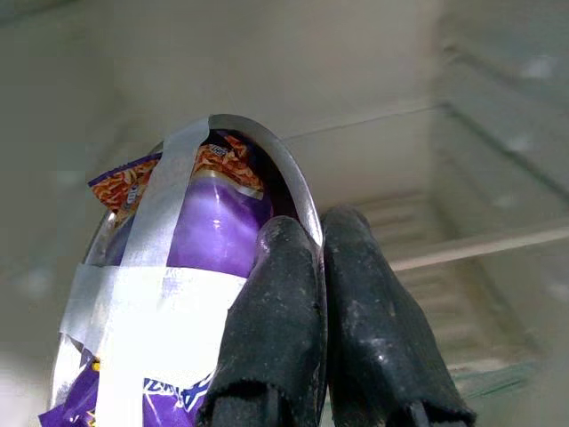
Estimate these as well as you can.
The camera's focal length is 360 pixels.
Input: What's the distance from my viewpoint to the surface at (484, 120)?
Output: 33.0 centimeters
Input: Which sits closer to the camera, the surface at (188, 205) or the surface at (4, 294), in this frame?
Output: the surface at (188, 205)
Input: Estimate how far from the lens the surface at (464, 71) is.
Output: 34.1 centimeters
Input: Can you tell how far the surface at (495, 369) is from the camera?
Output: 31.0 centimeters
Input: What's the camera's distance to the surface at (539, 56)?
Output: 25.2 centimeters
Input: So how far is the surface at (464, 71) from the surface at (539, 56)?
Output: 9.3 centimeters
Input: So is the surface at (271, 271) further from the camera than 5 centimeters, would you say? (yes/no)
Output: yes
